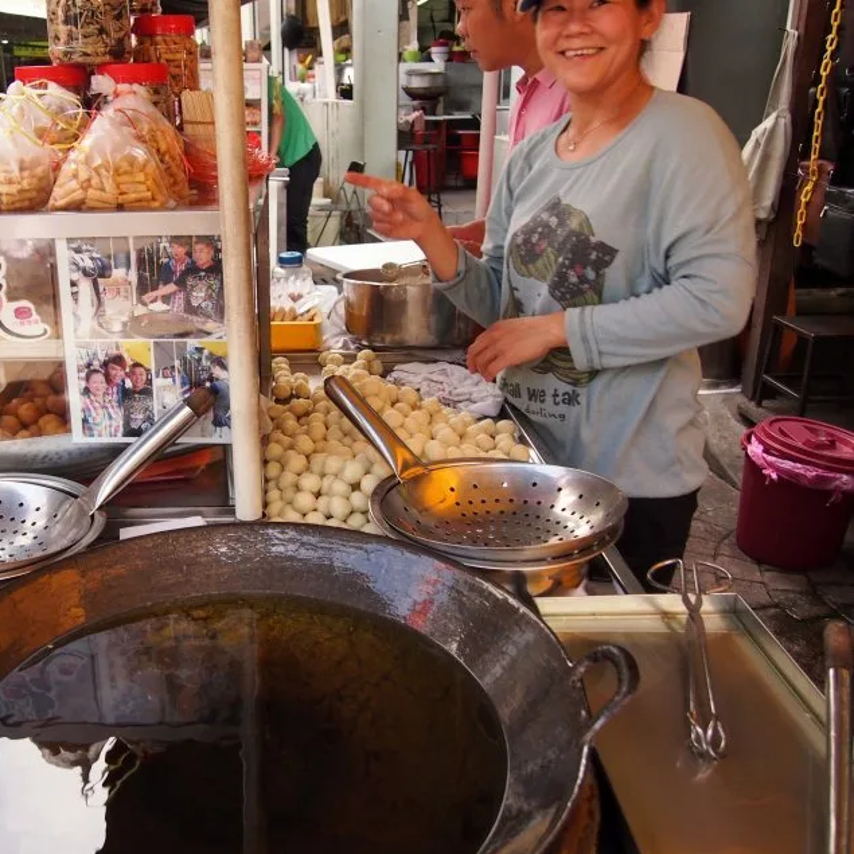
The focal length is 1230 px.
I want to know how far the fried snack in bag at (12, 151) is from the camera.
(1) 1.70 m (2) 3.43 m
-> (1)
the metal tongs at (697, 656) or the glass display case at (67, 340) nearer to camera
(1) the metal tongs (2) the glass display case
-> (1)
